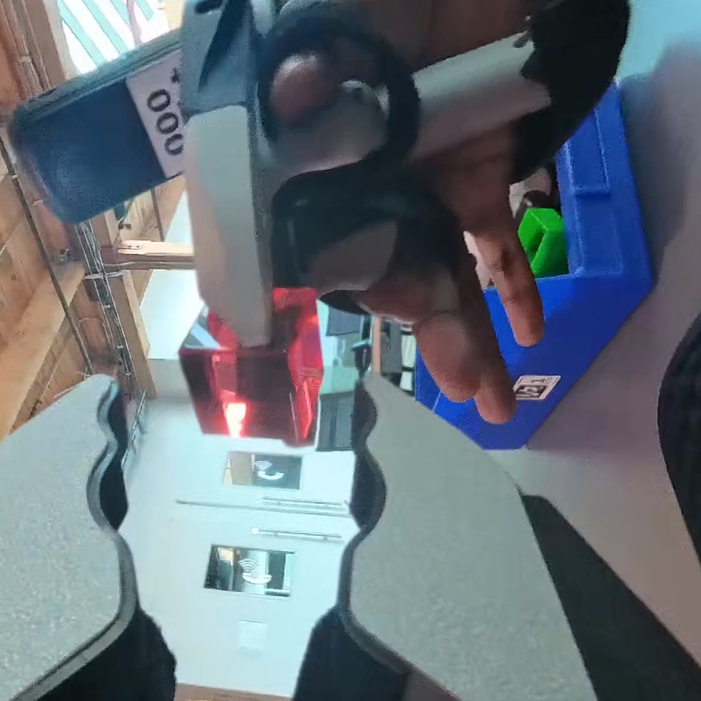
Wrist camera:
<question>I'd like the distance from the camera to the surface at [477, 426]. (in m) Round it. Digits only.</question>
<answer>0.57</answer>
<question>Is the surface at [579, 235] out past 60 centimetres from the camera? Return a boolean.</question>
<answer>False</answer>
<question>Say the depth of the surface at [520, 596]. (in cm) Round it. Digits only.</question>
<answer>8</answer>
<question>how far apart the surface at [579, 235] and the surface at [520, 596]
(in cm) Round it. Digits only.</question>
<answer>36</answer>
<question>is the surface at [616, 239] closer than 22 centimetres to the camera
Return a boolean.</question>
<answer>False</answer>
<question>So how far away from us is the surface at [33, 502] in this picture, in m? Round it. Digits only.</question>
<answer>0.08</answer>
